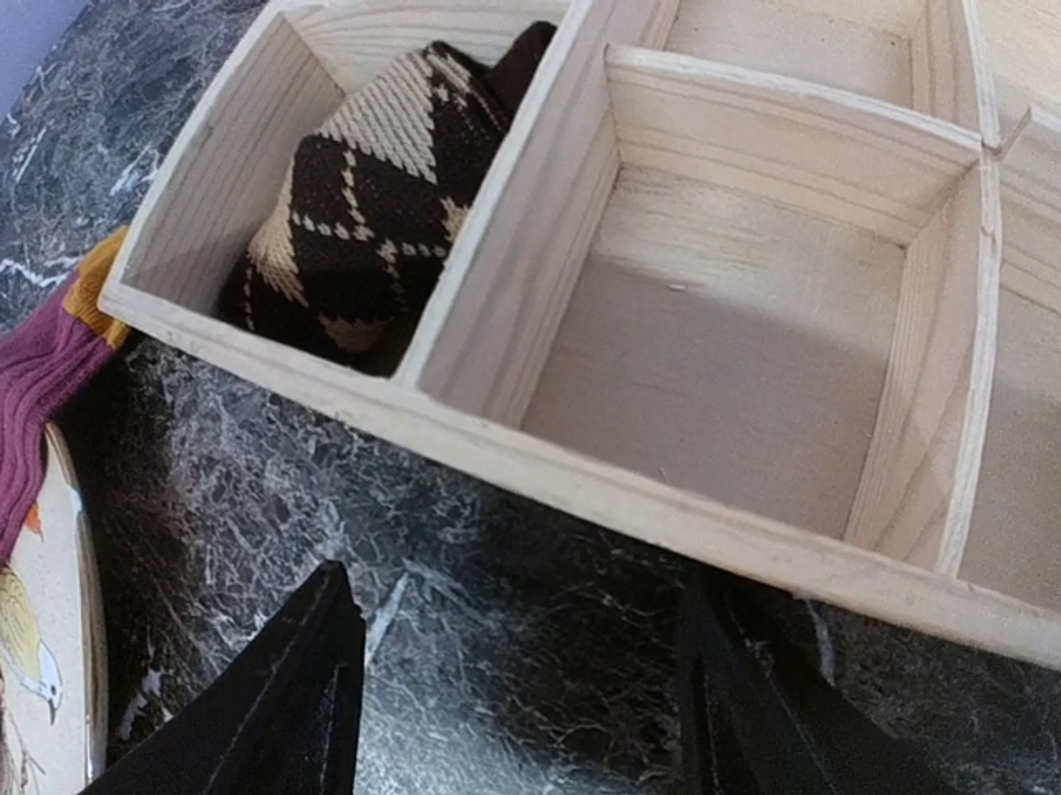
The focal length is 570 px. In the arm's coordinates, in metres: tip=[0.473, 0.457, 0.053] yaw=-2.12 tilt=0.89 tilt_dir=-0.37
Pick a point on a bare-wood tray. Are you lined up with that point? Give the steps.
Bare-wood tray: pixel (726, 305)
Spot straight below the gripper: (558, 586)
Gap right in the image ≈ 0.039 m
Gap up in the image ≈ 0.058 m
Image right, in the arm's axes = (cos(yaw), sin(yaw)) = (cos(-2.12), sin(-2.12)) = (-0.522, -0.853)
Image up, in the arm's axes = (-sin(yaw), cos(yaw)) = (0.853, -0.522)
Move = gap right × image right + gap up × image up = 0.039 × (-0.522, -0.853) + 0.058 × (0.853, -0.522) = (0.029, -0.064) m
Goal = tip + move = (0.473, 0.457) + (0.029, -0.064) = (0.502, 0.393) m
Length of the move = √(0.029² + (-0.064)²) = 0.070 m
Lined up (within 0.02 m)? 0.070 ≥ 0.02, so no
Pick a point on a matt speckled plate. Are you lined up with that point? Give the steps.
Matt speckled plate: pixel (53, 641)
Spot straight below the gripper: (558, 586)
Gap right in the image ≈ -0.166 m
Gap up in the image ≈ -0.035 m
Image right, in the arm's axes = (cos(yaw), sin(yaw)) = (cos(-2.12), sin(-2.12)) = (-0.522, -0.853)
Image up, in the arm's axes = (-sin(yaw), cos(yaw)) = (0.853, -0.522)
Move = gap right × image right + gap up × image up = -0.166 × (-0.522, -0.853) + (-0.035) × (0.853, -0.522) = (0.057, 0.160) m
Goal = tip + move = (0.473, 0.457) + (0.057, 0.160) = (0.530, 0.617) m
Length of the move = √(0.057² + 0.160²) = 0.170 m
Lined up (within 0.02 m)? 0.170 ≥ 0.02, so no
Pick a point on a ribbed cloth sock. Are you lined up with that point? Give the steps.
Ribbed cloth sock: pixel (68, 338)
Spot straight below the gripper: (558, 586)
Gap right in the image ≈ -0.153 m
Gap up in the image ≈ 0.065 m
Image right, in the arm's axes = (cos(yaw), sin(yaw)) = (cos(-2.12), sin(-2.12)) = (-0.522, -0.853)
Image up, in the arm's axes = (-sin(yaw), cos(yaw)) = (0.853, -0.522)
Move = gap right × image right + gap up × image up = -0.153 × (-0.522, -0.853) + 0.065 × (0.853, -0.522) = (0.135, 0.097) m
Goal = tip + move = (0.473, 0.457) + (0.135, 0.097) = (0.608, 0.554) m
Length of the move = √(0.135² + 0.097²) = 0.166 m
Lined up (within 0.02 m)? 0.166 ≥ 0.02, so no
